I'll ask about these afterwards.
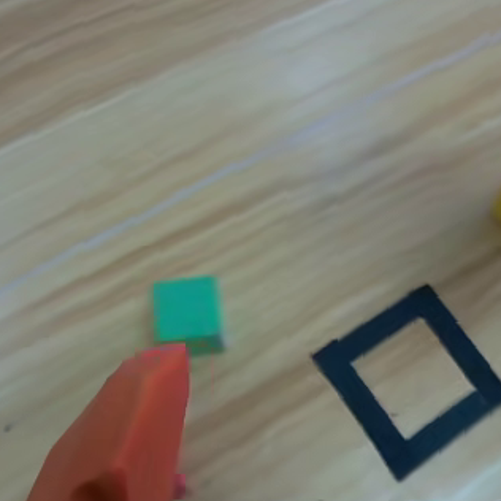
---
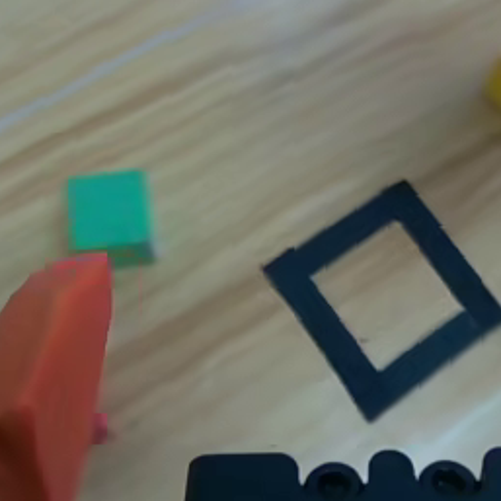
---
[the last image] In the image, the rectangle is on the right.
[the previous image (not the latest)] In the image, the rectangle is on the right.
